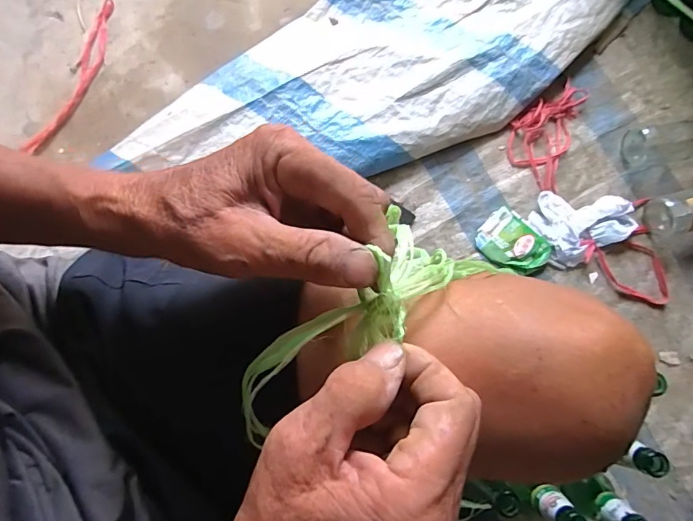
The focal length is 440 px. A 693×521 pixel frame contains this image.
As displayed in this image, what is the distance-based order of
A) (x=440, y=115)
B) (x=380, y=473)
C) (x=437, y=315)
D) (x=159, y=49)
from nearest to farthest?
(x=380, y=473) → (x=437, y=315) → (x=440, y=115) → (x=159, y=49)

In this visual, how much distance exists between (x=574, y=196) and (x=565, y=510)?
1.789ft

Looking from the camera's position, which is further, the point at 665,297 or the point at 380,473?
the point at 665,297

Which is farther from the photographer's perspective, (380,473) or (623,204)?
(623,204)

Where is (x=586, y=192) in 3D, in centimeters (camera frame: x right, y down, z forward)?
(44.2, -12.5, 82.0)

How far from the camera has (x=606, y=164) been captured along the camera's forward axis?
831mm

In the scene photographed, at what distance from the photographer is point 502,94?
79.5 centimetres

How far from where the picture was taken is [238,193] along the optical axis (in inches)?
8.16

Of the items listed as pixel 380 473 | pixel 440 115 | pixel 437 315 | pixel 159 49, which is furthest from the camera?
pixel 159 49

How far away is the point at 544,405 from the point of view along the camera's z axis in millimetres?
224

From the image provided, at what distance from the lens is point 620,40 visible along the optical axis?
0.876m

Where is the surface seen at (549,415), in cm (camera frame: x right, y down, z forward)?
(10.2, 7.8, 22.4)

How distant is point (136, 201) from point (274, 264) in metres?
0.077

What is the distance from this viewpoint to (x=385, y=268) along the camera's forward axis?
20.4 centimetres

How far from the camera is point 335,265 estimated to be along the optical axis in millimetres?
202

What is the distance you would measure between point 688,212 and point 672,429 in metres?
0.376

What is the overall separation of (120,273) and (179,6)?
77.7 cm

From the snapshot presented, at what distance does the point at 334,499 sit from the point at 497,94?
30.87 inches

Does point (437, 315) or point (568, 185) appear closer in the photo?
point (437, 315)

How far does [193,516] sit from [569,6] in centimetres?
100.5

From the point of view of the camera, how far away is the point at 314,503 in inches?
6.80

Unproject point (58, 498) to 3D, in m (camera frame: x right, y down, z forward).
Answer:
(-0.164, 0.135, 0.252)

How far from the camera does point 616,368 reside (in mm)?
227
